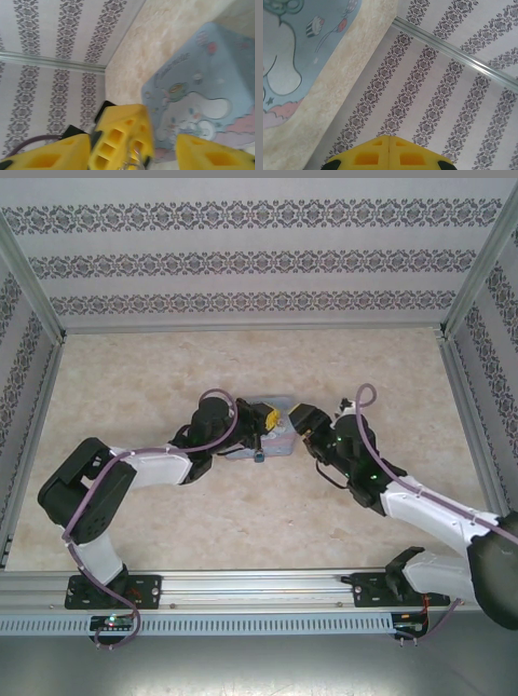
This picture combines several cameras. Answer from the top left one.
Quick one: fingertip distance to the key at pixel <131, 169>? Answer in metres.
0.049
